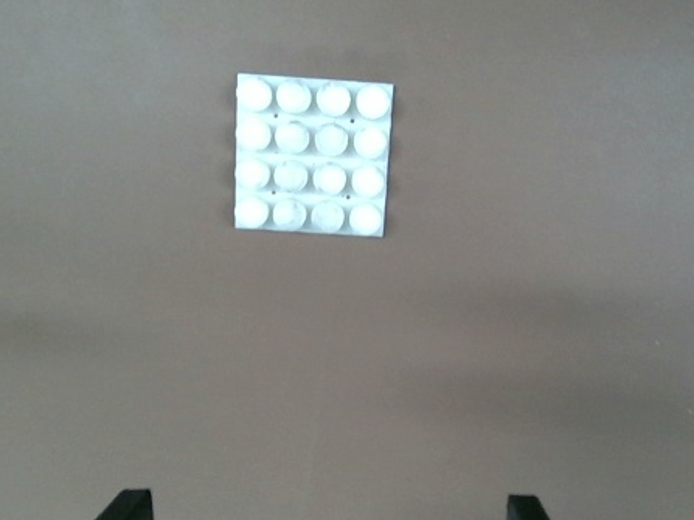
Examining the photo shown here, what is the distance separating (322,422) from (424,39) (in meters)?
0.35

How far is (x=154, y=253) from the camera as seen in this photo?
535mm

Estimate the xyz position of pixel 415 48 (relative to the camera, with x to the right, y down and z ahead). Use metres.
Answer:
(0.056, -0.173, 0.498)

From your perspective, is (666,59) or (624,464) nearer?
(666,59)

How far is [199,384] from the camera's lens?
21.88 inches

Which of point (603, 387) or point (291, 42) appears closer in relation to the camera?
point (291, 42)

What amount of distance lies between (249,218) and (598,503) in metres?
0.43

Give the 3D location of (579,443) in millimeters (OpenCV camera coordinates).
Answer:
(222, 175, 555)

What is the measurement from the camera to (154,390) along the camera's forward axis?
1.830ft

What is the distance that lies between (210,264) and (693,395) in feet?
1.52

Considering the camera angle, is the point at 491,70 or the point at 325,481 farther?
the point at 325,481

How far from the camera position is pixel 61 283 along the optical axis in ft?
1.78

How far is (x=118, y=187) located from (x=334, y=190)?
0.609 ft

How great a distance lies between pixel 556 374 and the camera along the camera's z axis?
54.4 cm

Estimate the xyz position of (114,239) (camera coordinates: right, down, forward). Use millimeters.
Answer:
(-203, -17, 534)

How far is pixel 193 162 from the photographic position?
520 mm

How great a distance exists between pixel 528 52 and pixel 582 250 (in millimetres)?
176

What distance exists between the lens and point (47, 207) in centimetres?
53.0

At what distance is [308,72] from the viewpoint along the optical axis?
19.85 inches

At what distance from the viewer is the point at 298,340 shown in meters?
0.55

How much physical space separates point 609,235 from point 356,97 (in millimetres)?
250
